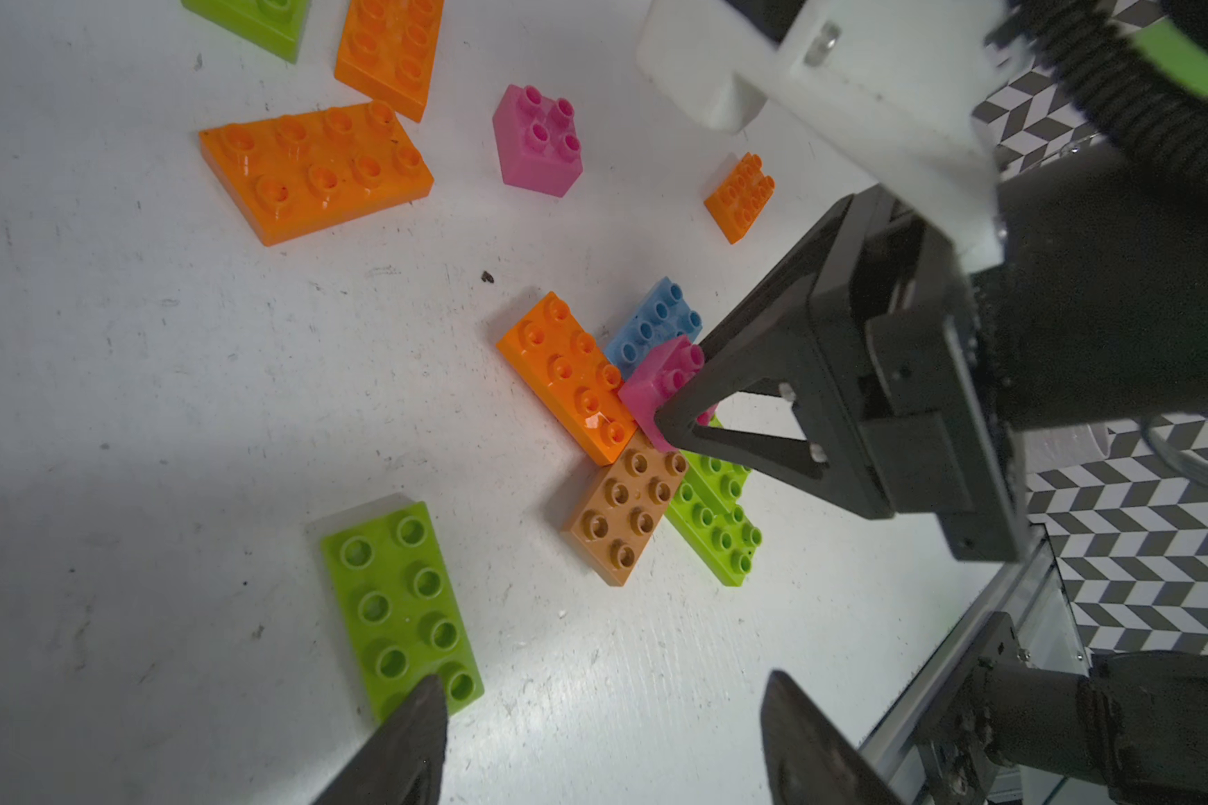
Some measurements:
Input: To push the orange brick @ 313,170 out of the shot without it ever being centred, should the camera turn right or left?
Output: Right.
Input: If the photo were rotated a quarter turn counterclockwise, would the orange brick @ 313,170 end up nearer the bottom or top?
Output: Bottom.
Input: Compared with the spot now at the image centre, does the lime green lego brick @ 382,560 slip out of the picture later or earlier when the camera turns right?
Output: Earlier.
